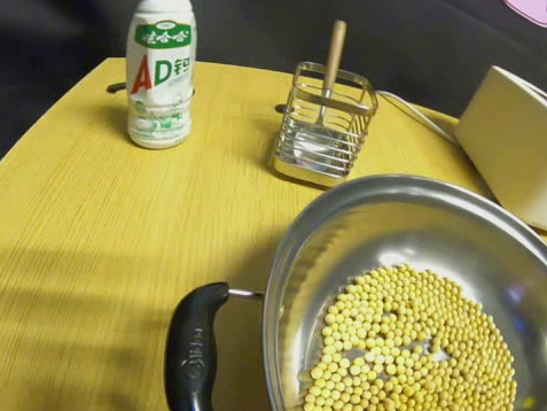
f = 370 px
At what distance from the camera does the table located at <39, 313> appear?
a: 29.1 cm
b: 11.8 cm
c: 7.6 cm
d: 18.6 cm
d
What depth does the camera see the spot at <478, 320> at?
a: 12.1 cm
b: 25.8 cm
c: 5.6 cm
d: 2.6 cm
b
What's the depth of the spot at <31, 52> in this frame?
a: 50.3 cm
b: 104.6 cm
a
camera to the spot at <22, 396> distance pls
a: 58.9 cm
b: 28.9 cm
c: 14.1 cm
c
